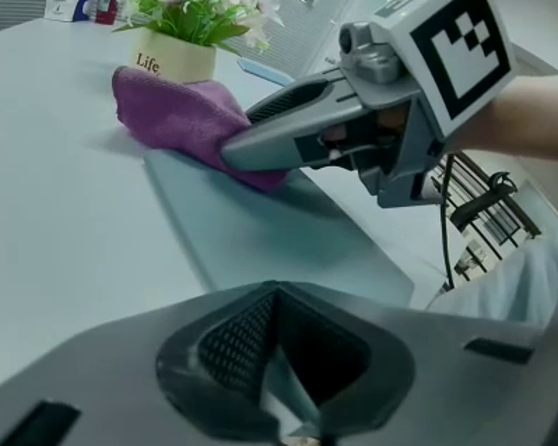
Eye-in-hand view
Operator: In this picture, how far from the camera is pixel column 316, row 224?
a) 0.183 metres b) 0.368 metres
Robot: a) 0.183 metres
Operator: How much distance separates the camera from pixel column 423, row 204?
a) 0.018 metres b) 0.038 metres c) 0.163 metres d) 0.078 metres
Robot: c) 0.163 metres
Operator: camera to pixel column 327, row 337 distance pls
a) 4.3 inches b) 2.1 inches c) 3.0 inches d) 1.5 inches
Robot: c) 3.0 inches
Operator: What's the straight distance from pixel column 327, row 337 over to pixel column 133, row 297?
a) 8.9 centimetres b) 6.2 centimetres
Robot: a) 8.9 centimetres
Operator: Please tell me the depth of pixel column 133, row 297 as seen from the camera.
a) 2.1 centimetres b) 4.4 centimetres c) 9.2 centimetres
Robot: c) 9.2 centimetres
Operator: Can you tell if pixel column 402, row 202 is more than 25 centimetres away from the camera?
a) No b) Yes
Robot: a) No
